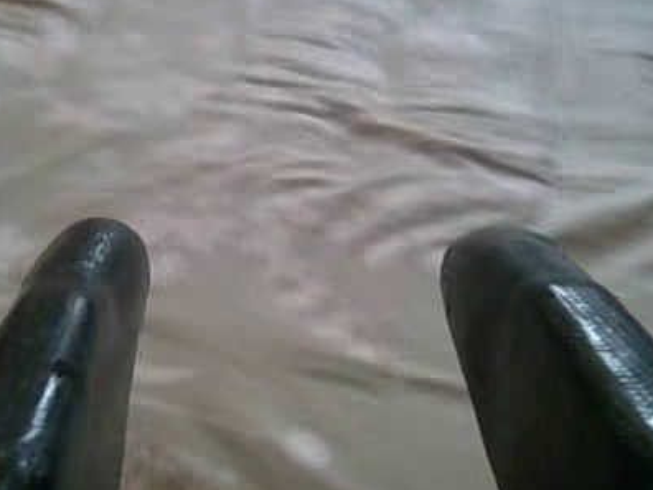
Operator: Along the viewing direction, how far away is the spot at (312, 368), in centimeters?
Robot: 36 cm
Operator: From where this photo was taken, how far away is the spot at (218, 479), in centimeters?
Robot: 31 cm
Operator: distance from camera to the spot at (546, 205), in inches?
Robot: 18 in
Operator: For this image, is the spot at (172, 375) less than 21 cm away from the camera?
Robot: No
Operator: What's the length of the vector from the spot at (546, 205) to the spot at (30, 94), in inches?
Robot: 16 in
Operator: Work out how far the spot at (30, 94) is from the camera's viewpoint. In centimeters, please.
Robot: 52 cm
